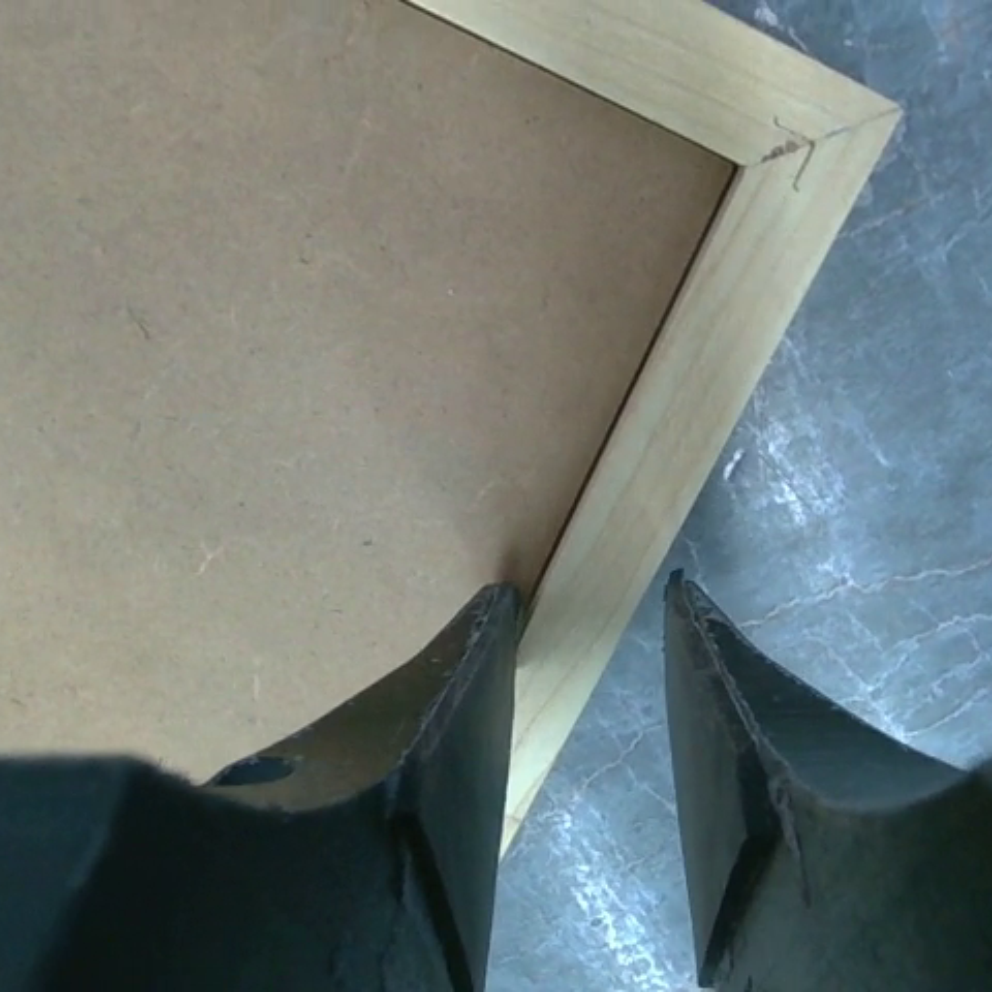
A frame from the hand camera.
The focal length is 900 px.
Question: Question for the scene: gripper goes 3 inches ahead in its facing direction — is the wooden strip near (678, 63) still beyond it? True or false?
Answer: False.

Question: Should the jaws be shifted right to match up with the wooden strip near (678, 63)? True or false?
Answer: True.

